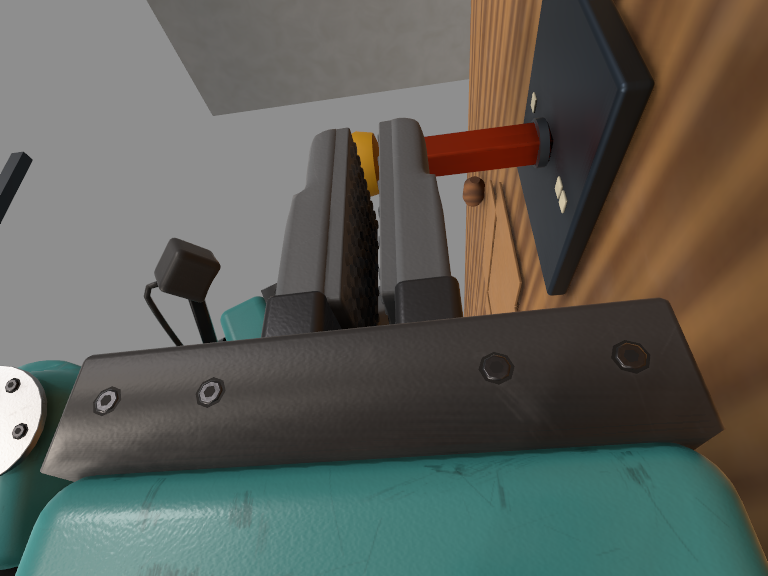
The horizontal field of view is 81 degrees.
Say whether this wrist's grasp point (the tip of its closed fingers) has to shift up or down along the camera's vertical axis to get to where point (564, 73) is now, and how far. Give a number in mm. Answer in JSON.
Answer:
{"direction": "up", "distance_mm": 75}

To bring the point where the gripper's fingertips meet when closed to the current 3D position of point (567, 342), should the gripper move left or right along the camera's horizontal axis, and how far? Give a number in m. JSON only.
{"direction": "right", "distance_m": 0.028}

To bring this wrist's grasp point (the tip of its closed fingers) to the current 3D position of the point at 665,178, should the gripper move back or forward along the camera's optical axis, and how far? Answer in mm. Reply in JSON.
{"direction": "forward", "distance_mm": 35}

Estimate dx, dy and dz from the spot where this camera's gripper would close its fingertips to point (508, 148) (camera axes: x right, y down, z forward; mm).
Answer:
(72, -48, 124)

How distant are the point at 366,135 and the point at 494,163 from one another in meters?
0.076

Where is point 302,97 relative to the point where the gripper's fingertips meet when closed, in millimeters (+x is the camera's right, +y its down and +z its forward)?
(-1379, -3195, 7464)

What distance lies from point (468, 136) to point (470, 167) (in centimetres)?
1.7

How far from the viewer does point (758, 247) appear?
12.0cm

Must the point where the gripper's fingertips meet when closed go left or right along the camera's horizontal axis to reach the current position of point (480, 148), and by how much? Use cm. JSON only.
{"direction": "right", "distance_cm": 5.6}

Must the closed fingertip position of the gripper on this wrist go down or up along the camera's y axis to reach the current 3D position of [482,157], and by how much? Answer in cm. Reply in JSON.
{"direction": "up", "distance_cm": 4.4}

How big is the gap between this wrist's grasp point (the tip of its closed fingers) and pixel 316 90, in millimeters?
8126

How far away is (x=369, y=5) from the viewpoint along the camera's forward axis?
20.777 feet

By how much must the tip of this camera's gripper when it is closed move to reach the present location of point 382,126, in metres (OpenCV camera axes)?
(0.001, -0.009, -0.018)

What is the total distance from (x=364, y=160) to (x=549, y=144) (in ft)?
0.338

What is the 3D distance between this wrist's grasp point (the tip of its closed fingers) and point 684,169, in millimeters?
105

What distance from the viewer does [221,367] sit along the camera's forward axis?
0.234ft

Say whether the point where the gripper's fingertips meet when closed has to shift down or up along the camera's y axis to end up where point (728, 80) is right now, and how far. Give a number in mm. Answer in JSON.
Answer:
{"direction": "up", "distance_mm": 27}

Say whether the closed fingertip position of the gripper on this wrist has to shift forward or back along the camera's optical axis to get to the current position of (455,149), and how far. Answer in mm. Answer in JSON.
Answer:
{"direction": "forward", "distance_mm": 128}

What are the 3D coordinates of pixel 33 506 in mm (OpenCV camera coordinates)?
(-141, 88, 180)

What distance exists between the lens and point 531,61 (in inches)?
13.03
